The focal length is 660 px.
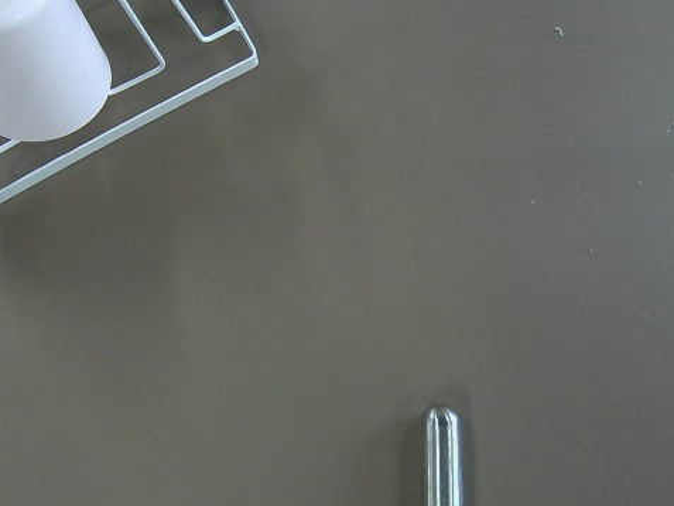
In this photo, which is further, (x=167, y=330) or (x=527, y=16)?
(x=527, y=16)

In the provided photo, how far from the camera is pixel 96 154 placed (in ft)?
1.424

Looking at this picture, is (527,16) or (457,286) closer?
(457,286)

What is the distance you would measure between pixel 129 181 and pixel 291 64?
0.438 feet

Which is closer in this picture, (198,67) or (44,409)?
(44,409)

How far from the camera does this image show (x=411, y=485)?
40.4cm

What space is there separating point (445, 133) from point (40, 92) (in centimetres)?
24.7

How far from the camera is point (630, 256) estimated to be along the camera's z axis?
1.399 ft

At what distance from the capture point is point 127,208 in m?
0.429

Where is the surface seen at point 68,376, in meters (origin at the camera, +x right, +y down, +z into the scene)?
(-0.166, 0.076, 0.412)

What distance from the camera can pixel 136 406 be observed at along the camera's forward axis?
1.345 feet

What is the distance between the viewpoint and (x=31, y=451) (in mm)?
406

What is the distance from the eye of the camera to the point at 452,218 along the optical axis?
0.429 metres

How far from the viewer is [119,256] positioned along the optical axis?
424 mm

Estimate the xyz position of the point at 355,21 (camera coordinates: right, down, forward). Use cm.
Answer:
(1.3, -16.0, 44.9)

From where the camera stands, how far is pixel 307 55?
0.445 metres

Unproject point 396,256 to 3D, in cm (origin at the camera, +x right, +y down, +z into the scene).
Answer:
(3.8, 0.2, 42.5)

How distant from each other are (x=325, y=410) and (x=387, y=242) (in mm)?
113

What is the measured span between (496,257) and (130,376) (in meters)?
0.243

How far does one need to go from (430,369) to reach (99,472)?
210 mm

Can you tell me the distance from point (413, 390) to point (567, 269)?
127 millimetres
